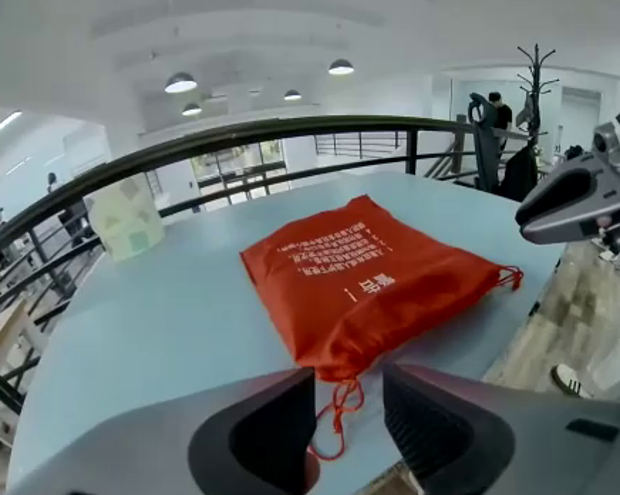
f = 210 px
<question>Quick one: depth of pixel (x=397, y=120)? (in cm) Leave out the unit.</question>
<answer>98.9</answer>
<question>distance from pixel (x=397, y=120) to pixel (x=344, y=64)? (in cm) Leave out the unit.</question>
<answer>399.9</answer>
<question>What distance is pixel (x=344, y=64) from the camera at? (in cm) Leave out the unit.</question>
<answer>360.4</answer>
<question>how far between pixel (x=330, y=417) and pixel (x=280, y=121)
(in cm) Leave out the unit.</question>
<answer>91.6</answer>
<question>What is the distance between the camera and pixel (x=161, y=344)? (in cm) Leave out the unit.</question>
<answer>22.9</answer>
<question>What is the depth value of pixel (x=292, y=315)? (in cm) Leave out the unit.</question>
<answer>20.9</answer>
<question>Work out how far pixel (x=300, y=73) is from the camera's viewpoint. (in cm) Leave out the unit.</question>
<answer>501.7</answer>
<question>How far back from the lens is pixel (x=280, y=121)? (in cm) Leave out the unit.</question>
<answer>79.4</answer>
